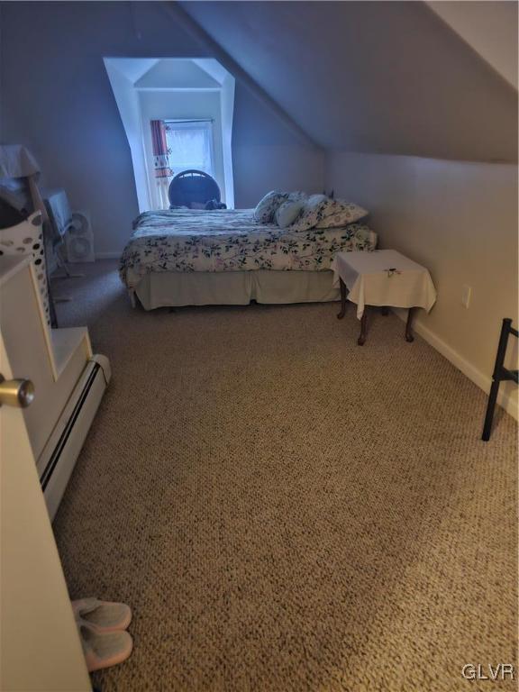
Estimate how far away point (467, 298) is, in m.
2.307
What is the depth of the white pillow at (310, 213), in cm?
331.1
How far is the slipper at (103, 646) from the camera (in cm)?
110.4
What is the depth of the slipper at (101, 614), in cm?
117.3
